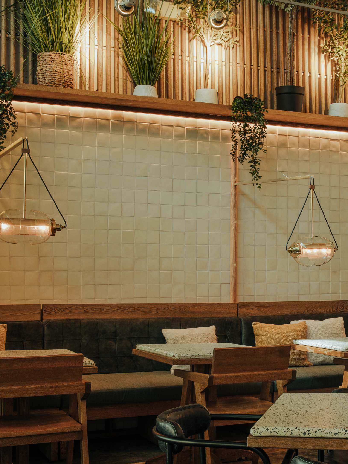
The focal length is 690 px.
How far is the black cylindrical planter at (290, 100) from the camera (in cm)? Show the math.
Edge pixels: (276, 98), (304, 98)
Physical size ≈ 28.4 cm
Size in the image = 304 - 276 = 28 px
Depth = focal length × physical size / size in the image = 690 × 28.4 / 28 = 699.9 cm
